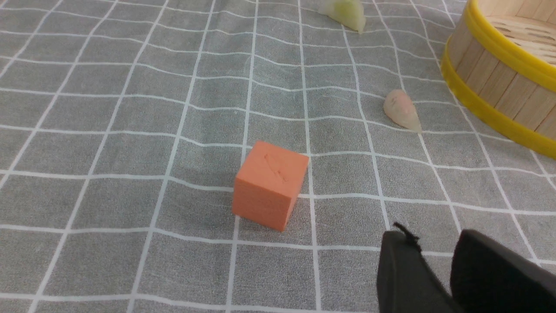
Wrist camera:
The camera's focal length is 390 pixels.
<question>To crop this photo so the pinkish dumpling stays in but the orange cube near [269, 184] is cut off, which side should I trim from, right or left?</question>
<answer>left</answer>
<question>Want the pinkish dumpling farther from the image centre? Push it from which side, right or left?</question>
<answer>left</answer>
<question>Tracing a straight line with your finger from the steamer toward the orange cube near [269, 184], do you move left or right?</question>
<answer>left</answer>
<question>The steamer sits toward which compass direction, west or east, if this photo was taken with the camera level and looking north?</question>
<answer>east</answer>
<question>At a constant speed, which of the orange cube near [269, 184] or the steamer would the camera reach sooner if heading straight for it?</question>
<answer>the orange cube</answer>
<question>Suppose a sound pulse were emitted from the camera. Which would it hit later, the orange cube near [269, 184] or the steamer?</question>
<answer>the steamer</answer>
